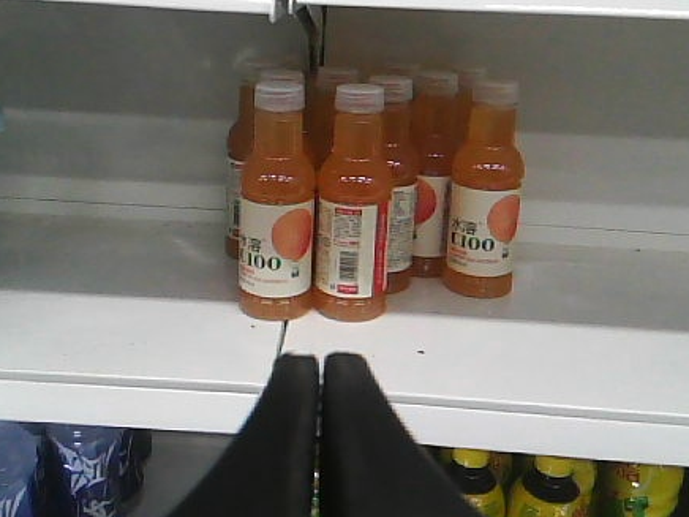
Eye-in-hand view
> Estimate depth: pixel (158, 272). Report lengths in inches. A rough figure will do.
30 in
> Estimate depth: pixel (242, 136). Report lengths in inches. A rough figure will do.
29 in
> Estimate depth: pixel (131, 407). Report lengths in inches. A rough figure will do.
22 in
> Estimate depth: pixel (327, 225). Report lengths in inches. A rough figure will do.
25 in
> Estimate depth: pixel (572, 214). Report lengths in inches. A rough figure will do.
34 in
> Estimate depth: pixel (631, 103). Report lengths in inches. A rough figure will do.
33 in
